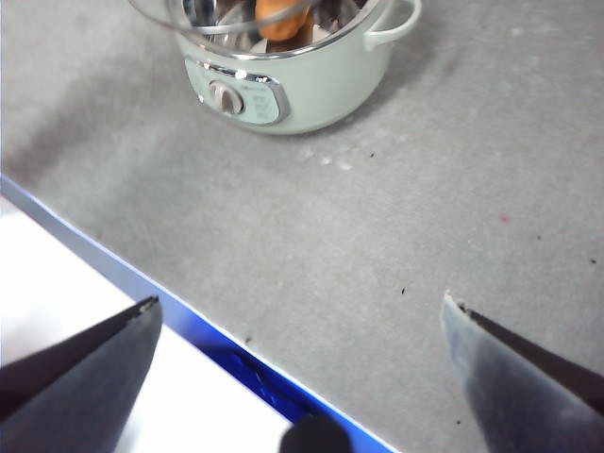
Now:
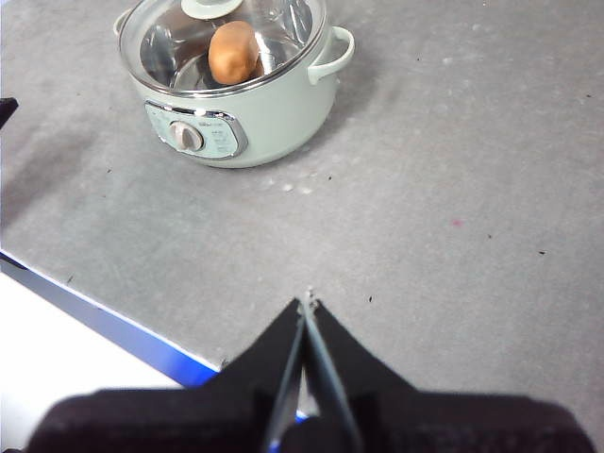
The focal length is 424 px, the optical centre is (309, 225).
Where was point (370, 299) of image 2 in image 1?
[403, 291]
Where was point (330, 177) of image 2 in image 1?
[373, 154]
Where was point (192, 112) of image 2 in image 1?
[234, 73]
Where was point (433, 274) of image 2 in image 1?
[473, 272]
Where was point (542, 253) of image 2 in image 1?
[593, 261]
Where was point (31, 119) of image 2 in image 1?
[64, 57]
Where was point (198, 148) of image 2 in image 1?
[237, 112]
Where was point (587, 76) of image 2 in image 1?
out of view
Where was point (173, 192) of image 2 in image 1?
[206, 154]
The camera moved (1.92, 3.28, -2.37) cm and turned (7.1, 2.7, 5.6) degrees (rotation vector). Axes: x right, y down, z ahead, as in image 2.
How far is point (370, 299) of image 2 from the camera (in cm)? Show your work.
In image 1: (403, 291)
Lens distortion: small
Without the rotation = (403, 291) rotated by (-7.1, -2.7, -5.6) degrees = (393, 336)
Shift in y = 336 − 299 = 37 px
Pixels from centre = 336 − 225 = 111 px
Depth = (focal length × move down − pixels from centre × move ahead) ÷ shift = (424 × 3.28 − 111 × (-2.37)) ÷ 37 = (1390.72 − (-263.07)) ÷ 37 = 1653.79 ÷ 37 = 44.7 cm
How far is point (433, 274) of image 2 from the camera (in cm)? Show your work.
In image 1: (473, 272)
Lens distortion: small
Without the rotation = (473, 272) rotated by (-7.1, -2.7, -5.6) degrees = (460, 309)
Shift in y = 309 − 274 = 35 px
Pixels from centre = 309 − 225 = 84 px
Depth = (focal length × move down − pixels from centre × move ahead) ÷ shift = (424 × 3.28 − 84 × (-2.37)) ÷ 35 = (1390.72 − (-199.08)) ÷ 35 = 1589.8 ÷ 35 = 45.4 cm
